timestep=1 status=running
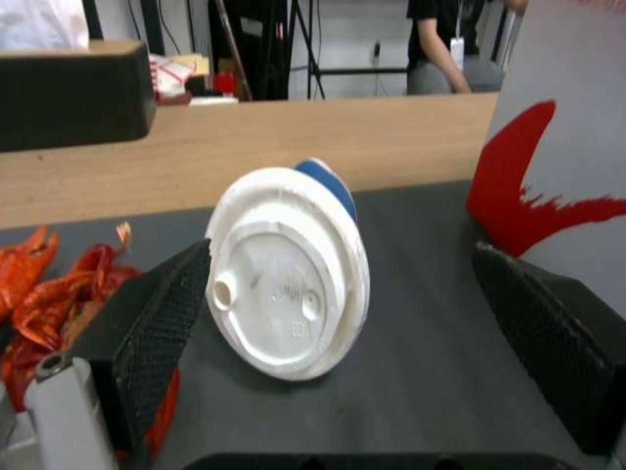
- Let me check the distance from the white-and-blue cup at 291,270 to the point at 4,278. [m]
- I get 0.171 m.
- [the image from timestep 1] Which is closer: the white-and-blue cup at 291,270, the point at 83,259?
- Closer: the white-and-blue cup at 291,270
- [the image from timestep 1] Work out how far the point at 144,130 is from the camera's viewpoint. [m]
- The depth is 0.414 m.
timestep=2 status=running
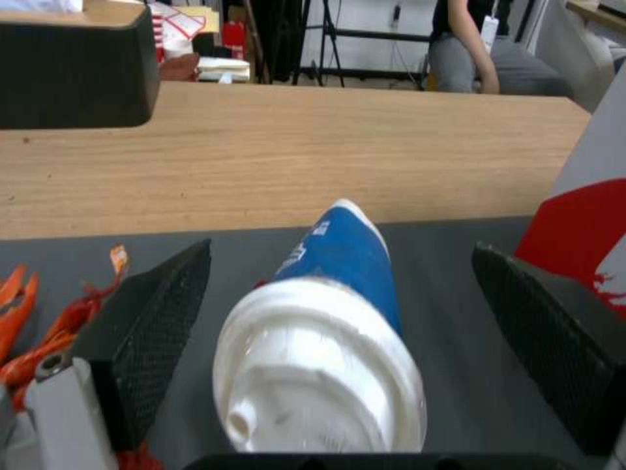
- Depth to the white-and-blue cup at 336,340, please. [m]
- 0.111 m.
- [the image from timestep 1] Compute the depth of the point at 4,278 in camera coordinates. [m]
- Close to 0.183 m.
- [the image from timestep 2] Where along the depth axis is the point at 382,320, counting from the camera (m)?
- Roughly 0.117 m from the viewpoint.
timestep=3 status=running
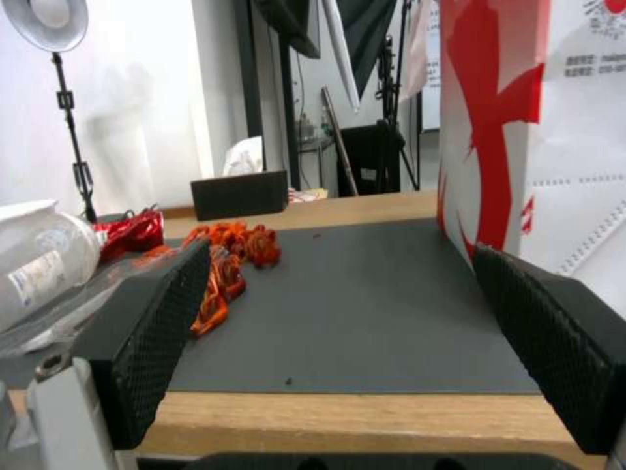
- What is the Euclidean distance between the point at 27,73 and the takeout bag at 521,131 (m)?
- About 1.255 m apart.
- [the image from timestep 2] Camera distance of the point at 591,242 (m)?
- Its depth is about 0.196 m.
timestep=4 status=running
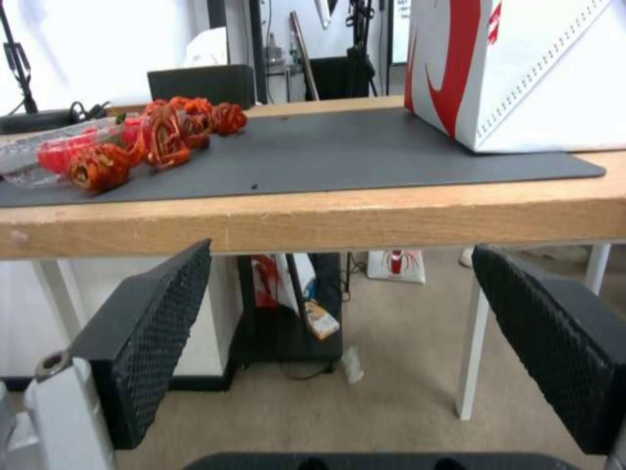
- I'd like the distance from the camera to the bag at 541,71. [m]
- Maybe 0.243 m.
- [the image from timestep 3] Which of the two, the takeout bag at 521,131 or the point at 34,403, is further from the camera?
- The takeout bag at 521,131 is the more distant one.
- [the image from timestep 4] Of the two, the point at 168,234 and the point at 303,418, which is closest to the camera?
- The point at 168,234 is closer.
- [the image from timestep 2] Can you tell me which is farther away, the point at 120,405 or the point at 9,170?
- The point at 9,170, it's more distant.
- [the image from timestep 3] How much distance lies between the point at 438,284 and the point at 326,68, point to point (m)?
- I'd say 2.575 m.
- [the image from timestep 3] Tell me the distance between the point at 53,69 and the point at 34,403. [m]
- About 1.171 m.
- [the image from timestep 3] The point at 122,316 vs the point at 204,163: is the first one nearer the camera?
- Yes.
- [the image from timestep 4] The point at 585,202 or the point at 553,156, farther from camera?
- It's the point at 553,156.
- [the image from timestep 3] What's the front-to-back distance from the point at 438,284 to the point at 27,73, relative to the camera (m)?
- Depth difference is 0.568 m.
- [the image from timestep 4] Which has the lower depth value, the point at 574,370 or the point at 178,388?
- the point at 574,370
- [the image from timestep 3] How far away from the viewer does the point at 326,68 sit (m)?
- It's 2.679 m away.
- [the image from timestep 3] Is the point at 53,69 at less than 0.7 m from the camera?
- No.
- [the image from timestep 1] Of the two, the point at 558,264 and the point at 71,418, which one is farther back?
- I'd go with the point at 558,264.
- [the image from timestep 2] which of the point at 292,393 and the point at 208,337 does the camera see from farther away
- The point at 208,337, by depth.
